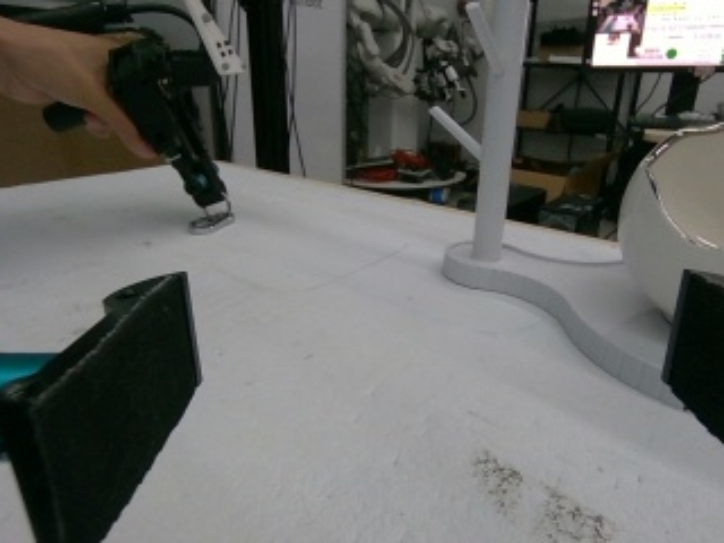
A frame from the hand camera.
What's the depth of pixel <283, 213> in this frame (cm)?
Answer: 48.0 cm.
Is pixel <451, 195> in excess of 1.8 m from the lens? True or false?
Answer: True.
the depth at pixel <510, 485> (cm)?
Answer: 17.2 cm.
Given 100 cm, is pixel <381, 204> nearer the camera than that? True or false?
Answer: True.
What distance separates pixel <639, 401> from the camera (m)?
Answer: 0.213 m.
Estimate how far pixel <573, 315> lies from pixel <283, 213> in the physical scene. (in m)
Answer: 0.300 m.
